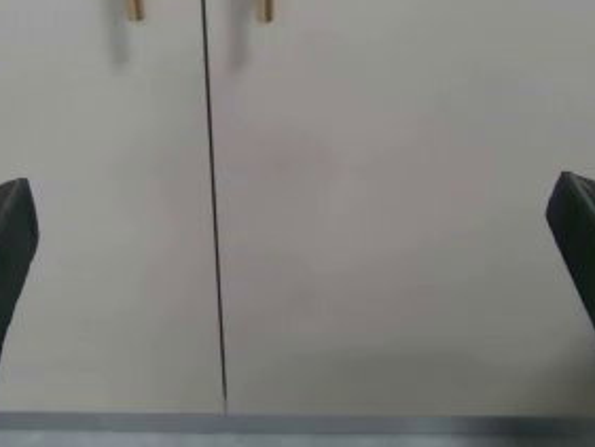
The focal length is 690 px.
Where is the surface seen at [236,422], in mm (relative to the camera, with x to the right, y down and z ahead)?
(-73, 231, 801)

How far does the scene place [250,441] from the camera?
0.81 m

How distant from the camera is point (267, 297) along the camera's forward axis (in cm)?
62.8

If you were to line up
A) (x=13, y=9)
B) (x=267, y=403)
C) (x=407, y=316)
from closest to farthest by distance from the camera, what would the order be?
(x=13, y=9), (x=407, y=316), (x=267, y=403)

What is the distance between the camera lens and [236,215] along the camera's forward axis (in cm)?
56.1

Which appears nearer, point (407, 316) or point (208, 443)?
point (407, 316)

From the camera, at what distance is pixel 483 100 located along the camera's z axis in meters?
0.50

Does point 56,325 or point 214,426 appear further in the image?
point 214,426

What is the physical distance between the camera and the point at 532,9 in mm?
460

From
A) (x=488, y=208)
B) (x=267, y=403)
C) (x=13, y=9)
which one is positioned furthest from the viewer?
(x=267, y=403)

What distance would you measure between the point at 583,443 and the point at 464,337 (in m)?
0.28

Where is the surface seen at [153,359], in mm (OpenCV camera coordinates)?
(-144, 134, 678)

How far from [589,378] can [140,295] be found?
46.6 cm

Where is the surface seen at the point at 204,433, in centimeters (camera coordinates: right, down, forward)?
(-11.3, 24.9, 81.5)

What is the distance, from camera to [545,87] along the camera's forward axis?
0.50 m

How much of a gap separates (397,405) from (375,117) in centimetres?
36.7

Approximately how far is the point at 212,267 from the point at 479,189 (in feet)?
0.76

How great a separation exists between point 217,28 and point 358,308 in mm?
301

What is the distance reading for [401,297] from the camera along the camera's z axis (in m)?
0.64

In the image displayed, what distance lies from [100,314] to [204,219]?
0.15 meters

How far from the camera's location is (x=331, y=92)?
1.609 ft

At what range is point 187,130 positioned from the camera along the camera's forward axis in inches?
19.82

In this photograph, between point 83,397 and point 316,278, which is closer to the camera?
point 316,278
